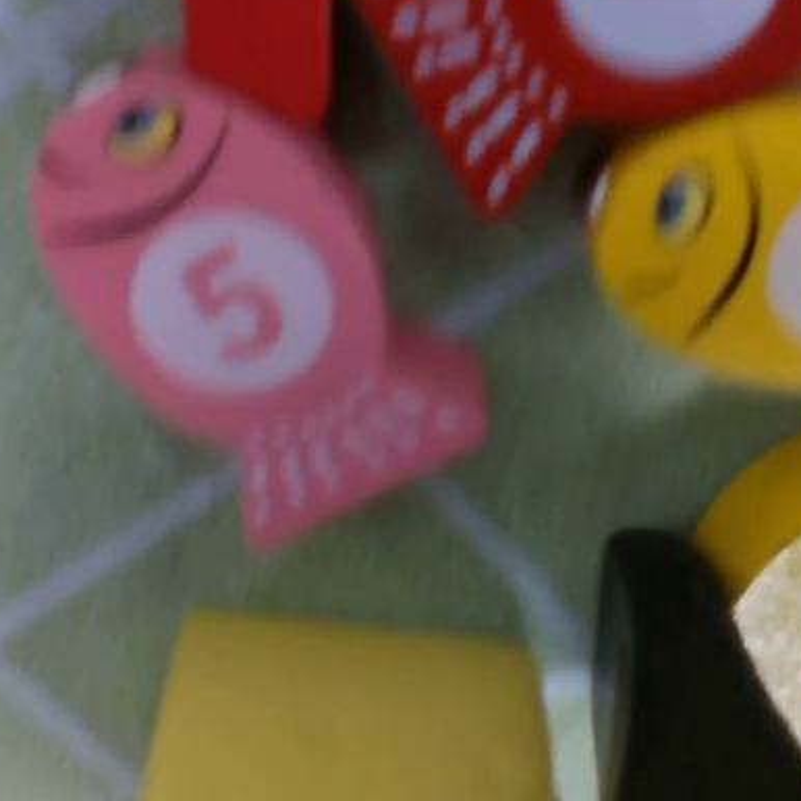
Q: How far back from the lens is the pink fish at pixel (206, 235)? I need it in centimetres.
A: 9.1
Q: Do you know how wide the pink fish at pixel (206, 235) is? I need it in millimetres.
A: 23
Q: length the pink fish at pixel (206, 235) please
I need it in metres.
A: 0.039
